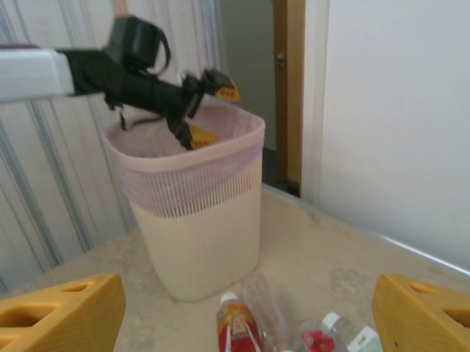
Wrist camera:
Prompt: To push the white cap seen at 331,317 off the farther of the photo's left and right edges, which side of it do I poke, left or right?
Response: Right

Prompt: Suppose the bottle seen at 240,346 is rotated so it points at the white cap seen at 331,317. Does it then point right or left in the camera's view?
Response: Right

